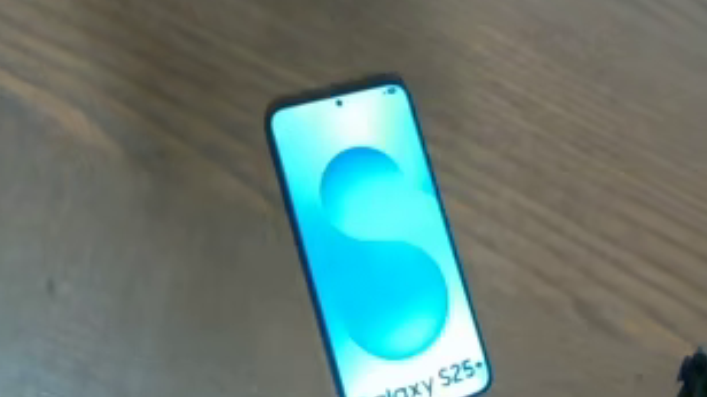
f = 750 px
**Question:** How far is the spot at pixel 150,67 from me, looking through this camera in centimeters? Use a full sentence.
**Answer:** From the viewpoint of this photo, the spot at pixel 150,67 is 34.0 centimeters away.

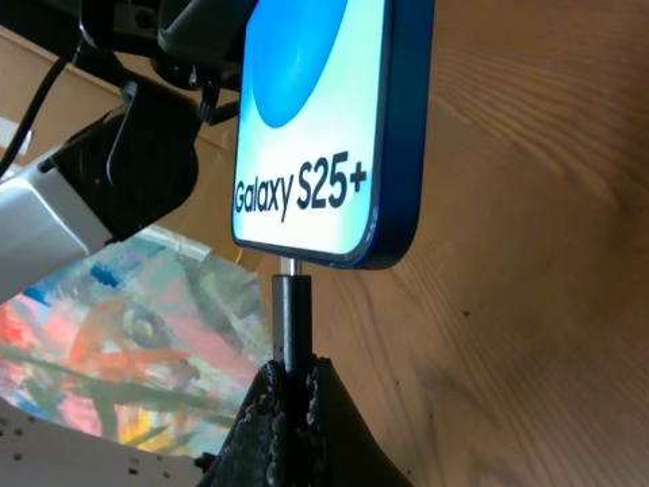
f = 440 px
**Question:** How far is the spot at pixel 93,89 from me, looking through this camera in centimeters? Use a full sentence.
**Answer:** From the viewpoint of this photo, the spot at pixel 93,89 is 70.3 centimeters away.

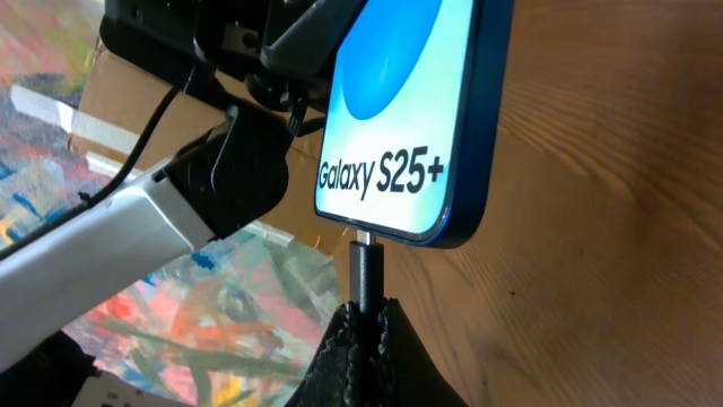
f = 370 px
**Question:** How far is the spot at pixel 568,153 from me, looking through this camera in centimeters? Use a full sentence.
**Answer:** From the viewpoint of this photo, the spot at pixel 568,153 is 42.0 centimeters away.

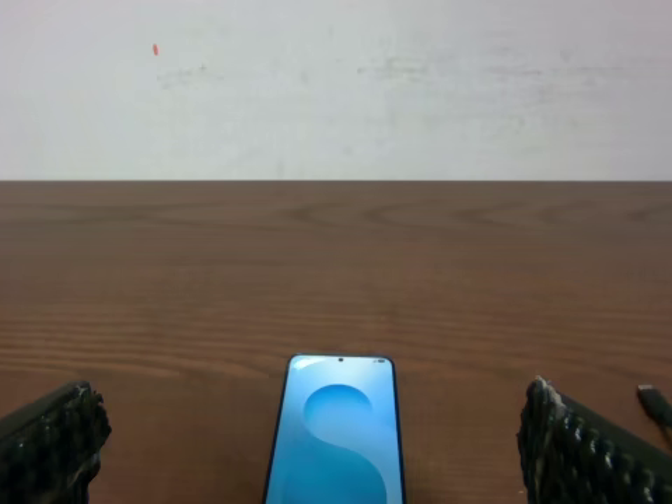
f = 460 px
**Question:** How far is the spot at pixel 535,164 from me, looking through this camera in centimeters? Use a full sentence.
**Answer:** From the viewpoint of this photo, the spot at pixel 535,164 is 61.3 centimeters away.

